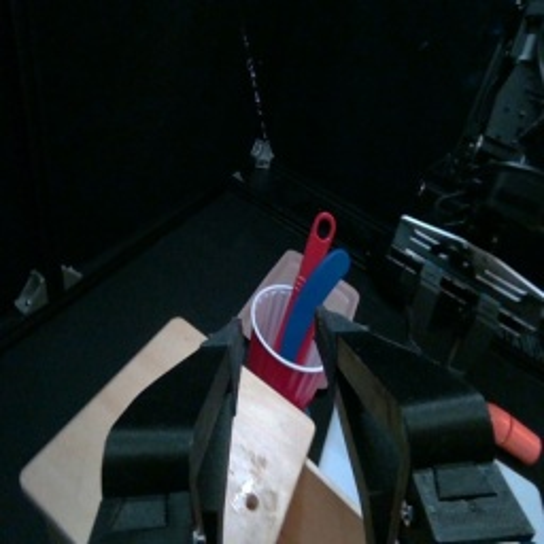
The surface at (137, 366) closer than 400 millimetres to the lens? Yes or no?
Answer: yes
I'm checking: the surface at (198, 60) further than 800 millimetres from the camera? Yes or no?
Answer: no
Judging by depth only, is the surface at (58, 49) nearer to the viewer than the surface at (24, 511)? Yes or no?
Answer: no
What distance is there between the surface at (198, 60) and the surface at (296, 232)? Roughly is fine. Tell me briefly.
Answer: ~323 millimetres
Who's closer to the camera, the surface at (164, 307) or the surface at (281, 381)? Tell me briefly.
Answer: The surface at (281, 381), it seems.
